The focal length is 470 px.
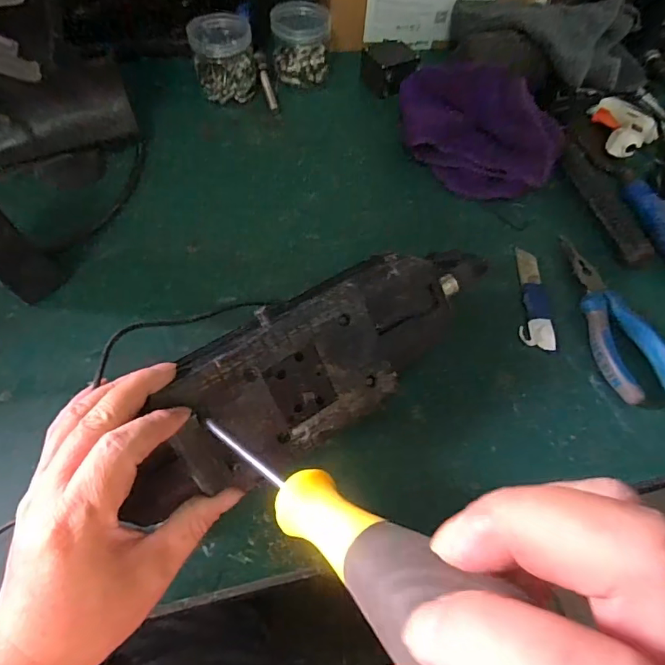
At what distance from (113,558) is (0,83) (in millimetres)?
393

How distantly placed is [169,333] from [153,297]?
0.111ft

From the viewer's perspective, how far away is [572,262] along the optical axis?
40.5 cm

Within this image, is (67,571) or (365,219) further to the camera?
(365,219)

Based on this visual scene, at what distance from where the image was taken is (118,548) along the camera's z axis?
20.4 cm

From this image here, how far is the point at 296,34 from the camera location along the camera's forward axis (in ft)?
1.63

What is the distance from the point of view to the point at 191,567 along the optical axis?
280 mm

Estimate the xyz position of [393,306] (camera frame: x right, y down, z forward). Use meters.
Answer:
(0.042, -0.018, 0.317)

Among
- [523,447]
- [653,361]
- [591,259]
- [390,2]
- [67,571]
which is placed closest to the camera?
[67,571]

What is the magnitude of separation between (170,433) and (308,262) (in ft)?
0.70

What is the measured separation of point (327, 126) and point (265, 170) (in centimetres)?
9.3

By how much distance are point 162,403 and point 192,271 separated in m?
0.17

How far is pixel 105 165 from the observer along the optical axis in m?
0.45

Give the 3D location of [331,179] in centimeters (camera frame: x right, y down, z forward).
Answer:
(-0.1, -14.6, 44.8)

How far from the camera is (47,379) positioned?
13.23 inches

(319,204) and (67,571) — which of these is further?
(319,204)

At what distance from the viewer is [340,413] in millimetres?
291

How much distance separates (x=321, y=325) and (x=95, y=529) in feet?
0.50

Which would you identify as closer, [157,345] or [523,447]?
[523,447]

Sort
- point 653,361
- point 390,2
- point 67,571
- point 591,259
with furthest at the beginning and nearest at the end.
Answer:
point 390,2 → point 591,259 → point 653,361 → point 67,571

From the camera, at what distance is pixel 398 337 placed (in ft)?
1.05

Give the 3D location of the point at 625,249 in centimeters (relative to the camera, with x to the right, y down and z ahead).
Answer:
(25.4, -7.2, 40.7)

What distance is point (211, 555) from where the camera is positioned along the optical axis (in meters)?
0.28
